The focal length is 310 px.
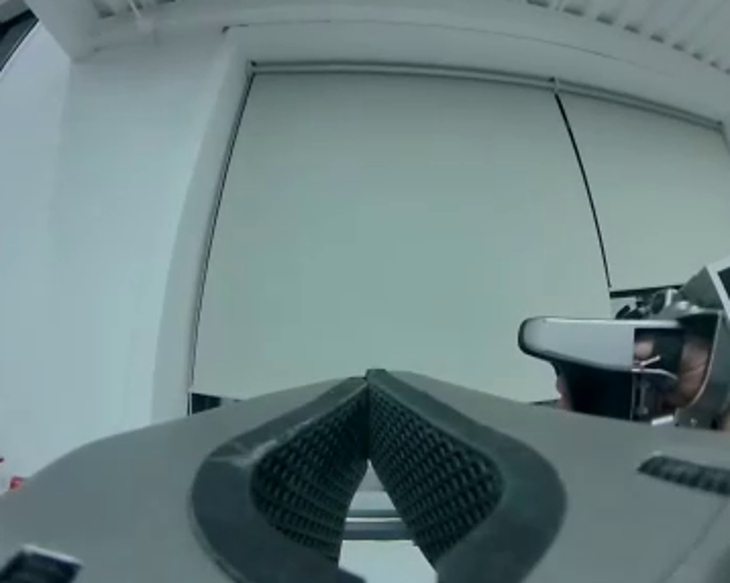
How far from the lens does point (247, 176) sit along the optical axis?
3.949ft

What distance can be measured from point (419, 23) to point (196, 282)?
154.0cm

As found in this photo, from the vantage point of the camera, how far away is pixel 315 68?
1.274 meters

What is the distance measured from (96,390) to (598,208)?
7.010 feet

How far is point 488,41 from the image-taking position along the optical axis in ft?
3.757

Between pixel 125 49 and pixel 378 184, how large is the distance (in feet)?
5.458

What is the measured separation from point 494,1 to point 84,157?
2.171m

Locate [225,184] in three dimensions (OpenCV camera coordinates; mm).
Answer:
(-608, -444, 1197)

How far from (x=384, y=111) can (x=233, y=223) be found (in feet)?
2.788

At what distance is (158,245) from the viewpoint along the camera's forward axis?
3.106ft

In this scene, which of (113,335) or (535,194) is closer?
(113,335)

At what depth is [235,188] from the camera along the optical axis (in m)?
1.196

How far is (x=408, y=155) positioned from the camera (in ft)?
3.979

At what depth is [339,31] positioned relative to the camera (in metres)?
1.143

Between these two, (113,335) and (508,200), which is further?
(508,200)

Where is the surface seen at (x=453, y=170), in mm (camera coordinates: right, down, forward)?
(382, -506, 1202)

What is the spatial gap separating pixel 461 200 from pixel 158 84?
1510 mm

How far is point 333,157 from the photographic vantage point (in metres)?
1.215

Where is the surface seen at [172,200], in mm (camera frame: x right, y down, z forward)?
(-705, -305, 973)

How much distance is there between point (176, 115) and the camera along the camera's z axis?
1.035 metres

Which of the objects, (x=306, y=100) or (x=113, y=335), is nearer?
(x=113, y=335)
